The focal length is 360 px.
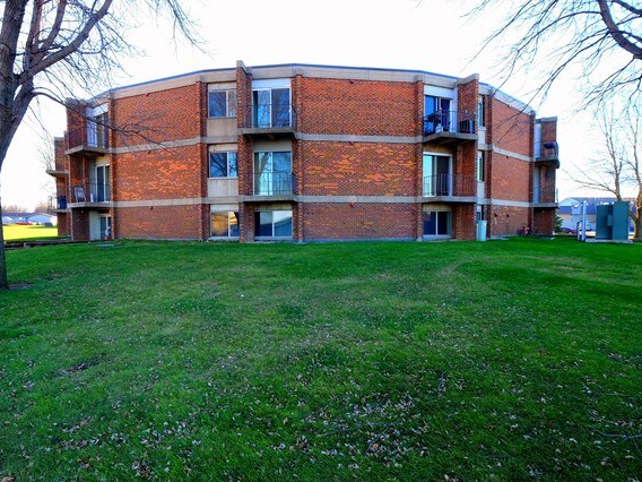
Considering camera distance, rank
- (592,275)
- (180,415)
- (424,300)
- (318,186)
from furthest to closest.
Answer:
(318,186) > (592,275) > (424,300) > (180,415)

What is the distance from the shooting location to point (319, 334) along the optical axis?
5.51m

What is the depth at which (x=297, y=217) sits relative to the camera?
1777 cm

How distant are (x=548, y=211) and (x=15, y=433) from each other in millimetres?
30131

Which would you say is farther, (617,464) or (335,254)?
(335,254)

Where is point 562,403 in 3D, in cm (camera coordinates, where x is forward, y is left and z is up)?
(350, -238, -159)

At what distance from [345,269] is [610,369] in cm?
672

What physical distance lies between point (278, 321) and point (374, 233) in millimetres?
12697

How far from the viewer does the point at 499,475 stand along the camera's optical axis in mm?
2621

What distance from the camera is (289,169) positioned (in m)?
18.1

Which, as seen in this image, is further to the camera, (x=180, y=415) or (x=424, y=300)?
(x=424, y=300)

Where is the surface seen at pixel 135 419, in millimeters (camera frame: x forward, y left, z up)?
(3502, 1750, -1678)

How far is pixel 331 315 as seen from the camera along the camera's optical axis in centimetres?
642

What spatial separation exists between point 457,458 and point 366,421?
837 mm

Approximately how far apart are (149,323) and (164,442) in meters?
3.44

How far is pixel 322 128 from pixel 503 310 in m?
13.4

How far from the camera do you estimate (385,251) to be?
528 inches

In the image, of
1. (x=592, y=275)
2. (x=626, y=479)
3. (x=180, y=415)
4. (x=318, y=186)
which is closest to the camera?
(x=626, y=479)

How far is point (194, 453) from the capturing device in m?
3.02

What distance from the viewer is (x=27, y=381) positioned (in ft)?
14.2

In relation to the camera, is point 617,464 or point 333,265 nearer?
point 617,464

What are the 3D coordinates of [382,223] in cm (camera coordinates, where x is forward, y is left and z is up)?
(1828, -312, 89)

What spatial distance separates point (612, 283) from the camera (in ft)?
28.0
